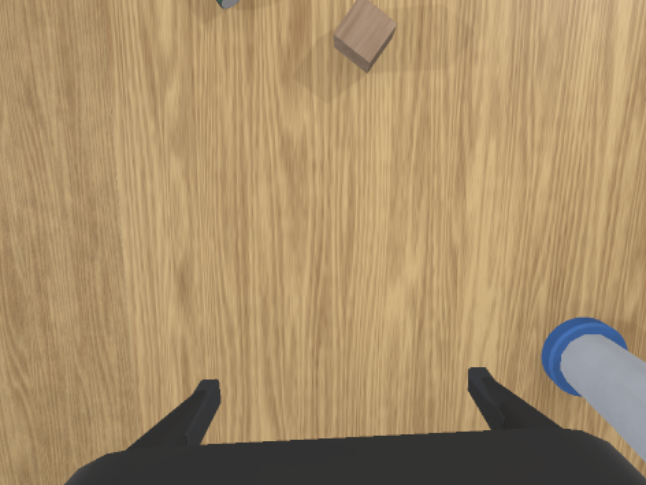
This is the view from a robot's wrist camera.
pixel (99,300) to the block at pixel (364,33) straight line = 1.29 m
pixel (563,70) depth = 0.39 m
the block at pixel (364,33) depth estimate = 0.36 m
